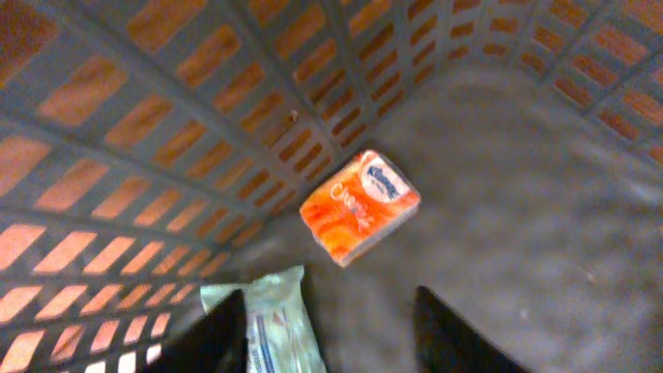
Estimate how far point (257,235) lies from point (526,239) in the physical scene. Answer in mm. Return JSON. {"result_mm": 197}
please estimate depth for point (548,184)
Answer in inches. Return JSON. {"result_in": 9.2}
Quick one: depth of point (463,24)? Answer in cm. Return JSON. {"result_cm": 22.4}
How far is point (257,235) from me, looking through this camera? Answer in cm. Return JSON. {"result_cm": 26.6}
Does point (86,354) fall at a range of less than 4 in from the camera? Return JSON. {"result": false}
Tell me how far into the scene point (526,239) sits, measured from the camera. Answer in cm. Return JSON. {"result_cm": 23.1}
